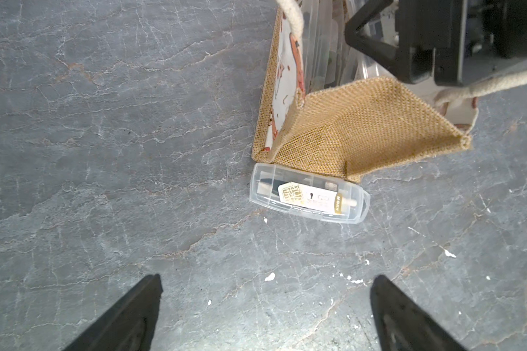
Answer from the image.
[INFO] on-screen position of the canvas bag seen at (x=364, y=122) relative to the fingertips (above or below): above
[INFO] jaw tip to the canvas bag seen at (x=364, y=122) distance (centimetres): 16.3
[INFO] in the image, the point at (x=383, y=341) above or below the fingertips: below
